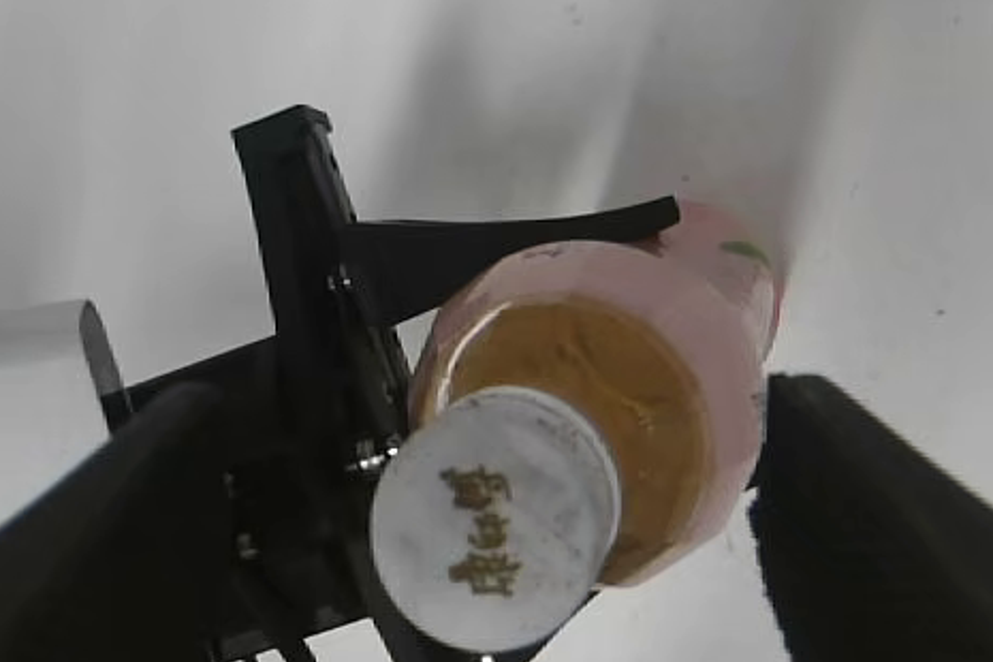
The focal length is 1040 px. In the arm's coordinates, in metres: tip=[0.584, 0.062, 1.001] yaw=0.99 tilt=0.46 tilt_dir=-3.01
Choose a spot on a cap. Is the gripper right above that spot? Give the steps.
Cap: at (492, 517)
Spot straight below the gripper: (516, 437)
Offset right in the image: about -0.003 m
Offset up in the image: about -0.009 m
Image right, in the arm's axes = (cos(yaw), sin(yaw)) = (cos(0.99), sin(0.99)) = (0.549, 0.836)
Image up, in the arm's axes = (-sin(yaw), cos(yaw)) = (-0.836, 0.549)
Move = offset right * image right + offset up * image up = -0.003 * (0.549, 0.836) + (-0.009) * (-0.836, 0.549) = (0.006, -0.007) m
Goal = tip + move = (0.584, 0.062) + (0.006, -0.007) = (0.590, 0.055) m
Length of the move = sqrt(0.006^2 + (-0.007)^2) = 0.009 m
Lined up (within 0.02 m)? 0.009 < 0.02, so yes
